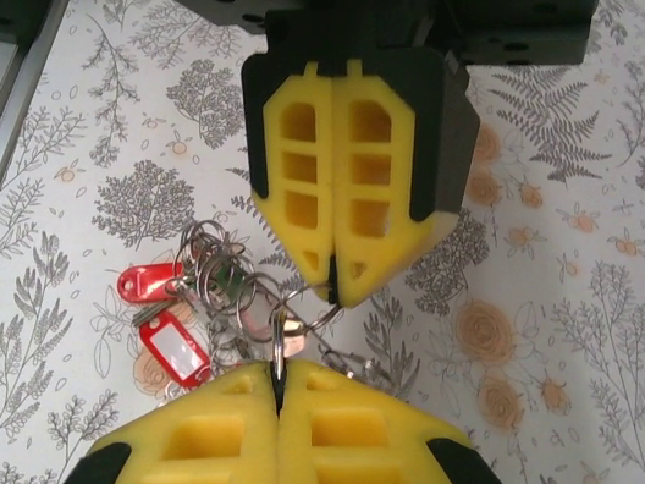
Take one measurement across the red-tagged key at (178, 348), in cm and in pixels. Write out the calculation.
Real span ≈ 2.2 cm
Opposite edges: (160, 364), (192, 337)
Span in pixels = √((192 − 160)² + (364 − 337)²) = 42 px
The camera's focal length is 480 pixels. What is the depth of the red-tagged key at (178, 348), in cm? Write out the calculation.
Depth = focal length × real span ÷ span in pixels = 480 × 2.2 ÷ 42 = 25.1 cm
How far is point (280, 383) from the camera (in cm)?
7.9
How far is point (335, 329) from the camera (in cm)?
28.4
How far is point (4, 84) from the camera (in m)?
0.32
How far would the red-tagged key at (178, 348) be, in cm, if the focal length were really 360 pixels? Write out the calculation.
Depth = focal length × real span ÷ span in pixels = 360 × 2.2 ÷ 42 = 18.9 cm
